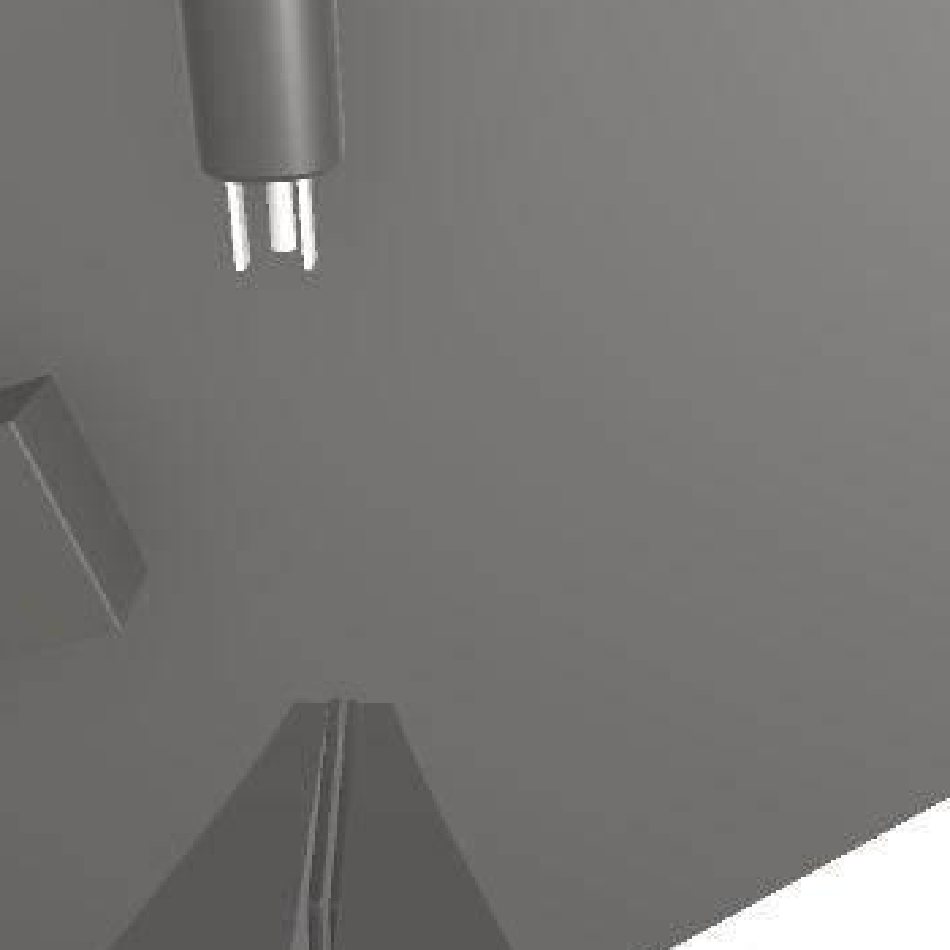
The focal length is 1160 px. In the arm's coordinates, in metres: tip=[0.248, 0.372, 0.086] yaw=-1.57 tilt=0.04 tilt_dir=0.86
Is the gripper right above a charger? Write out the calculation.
Charger: pixel (261, 66)
Spot straight below the gripper: (399, 317)
Gap right in the image ≈ -0.022 m
Gap up in the image ≈ 0.052 m
Image right, in the arm's axes = (cos(yaw), sin(yaw)) = (cos(-1.57), sin(-1.57)) = (0.001, -1.000)
Image up, in the arm's axes = (-sin(yaw), cos(yaw)) = (1.000, 0.001)
Move = gap right · image right + gap up · image up = -0.022 · (0.001, -1.000) + 0.052 · (1.000, 0.001) = (0.052, 0.022) m
New position = tip + move = (0.248, 0.372) + (0.052, 0.022) = (0.300, 0.394) m
Length of the move = √(0.052² + 0.022²) = 0.056 m
Lined up (within 0.02 m)? 0.056 ≥ 0.02, so no
